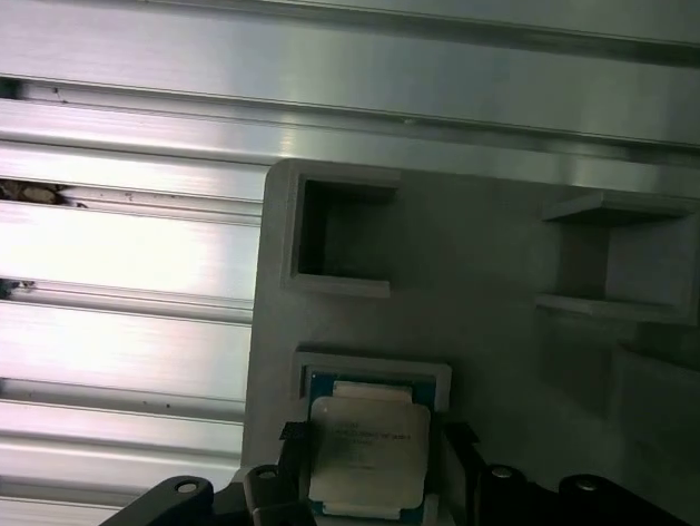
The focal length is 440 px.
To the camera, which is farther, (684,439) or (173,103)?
(173,103)

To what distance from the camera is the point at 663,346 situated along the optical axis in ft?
0.56

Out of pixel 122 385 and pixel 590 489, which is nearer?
pixel 590 489

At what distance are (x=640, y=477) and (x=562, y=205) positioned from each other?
11.3cm

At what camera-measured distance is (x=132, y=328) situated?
174mm

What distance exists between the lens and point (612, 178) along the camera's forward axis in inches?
6.88

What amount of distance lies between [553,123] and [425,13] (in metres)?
0.07

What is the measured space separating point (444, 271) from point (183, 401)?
116mm

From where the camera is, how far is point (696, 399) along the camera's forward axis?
132 mm

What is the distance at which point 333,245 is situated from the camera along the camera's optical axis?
168mm

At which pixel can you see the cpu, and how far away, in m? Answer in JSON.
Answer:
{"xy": [367, 447], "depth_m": 0.153}

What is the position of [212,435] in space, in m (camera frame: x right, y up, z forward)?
(-0.056, -0.069, 0.176)

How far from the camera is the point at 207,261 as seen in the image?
174 mm

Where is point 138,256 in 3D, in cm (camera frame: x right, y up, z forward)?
(-8.4, 0.2, 17.4)

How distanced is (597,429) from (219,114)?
7.64 inches

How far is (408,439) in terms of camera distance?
153 millimetres

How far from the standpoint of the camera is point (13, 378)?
0.17m
